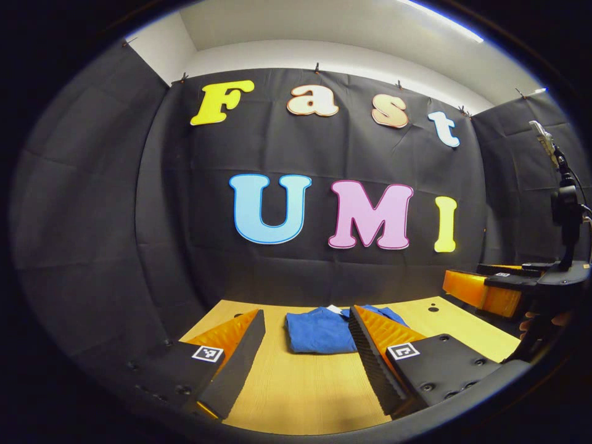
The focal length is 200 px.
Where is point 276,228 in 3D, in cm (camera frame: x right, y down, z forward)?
(-7.8, 2.9, 78.1)

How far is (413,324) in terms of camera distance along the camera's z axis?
22.29 inches

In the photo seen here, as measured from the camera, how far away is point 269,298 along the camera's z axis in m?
0.818

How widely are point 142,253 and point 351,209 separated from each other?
0.949 meters

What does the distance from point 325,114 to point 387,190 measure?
474 millimetres

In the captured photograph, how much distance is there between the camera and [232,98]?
2.458 ft

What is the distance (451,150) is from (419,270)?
74.9 cm

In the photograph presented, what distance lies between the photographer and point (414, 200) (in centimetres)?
76.1

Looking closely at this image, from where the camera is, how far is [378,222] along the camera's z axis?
0.771 metres

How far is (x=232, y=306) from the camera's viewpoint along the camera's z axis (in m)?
0.766

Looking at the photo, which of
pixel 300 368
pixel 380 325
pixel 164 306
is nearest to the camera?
pixel 380 325

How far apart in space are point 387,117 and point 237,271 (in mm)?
1083

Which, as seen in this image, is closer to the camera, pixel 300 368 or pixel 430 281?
pixel 300 368

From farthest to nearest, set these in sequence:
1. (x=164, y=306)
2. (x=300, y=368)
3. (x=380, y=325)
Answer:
(x=164, y=306), (x=300, y=368), (x=380, y=325)

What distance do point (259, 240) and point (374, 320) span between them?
27.68 inches

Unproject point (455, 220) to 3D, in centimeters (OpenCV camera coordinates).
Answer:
(81.1, -1.5, 76.5)

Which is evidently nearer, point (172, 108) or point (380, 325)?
point (380, 325)

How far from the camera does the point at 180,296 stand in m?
0.794

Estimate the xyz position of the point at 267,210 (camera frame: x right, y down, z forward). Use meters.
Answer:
(-0.115, -0.052, 0.778)

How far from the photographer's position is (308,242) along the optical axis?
786 mm

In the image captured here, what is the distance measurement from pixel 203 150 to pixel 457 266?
144.8 cm

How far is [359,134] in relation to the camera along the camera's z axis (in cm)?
75.6
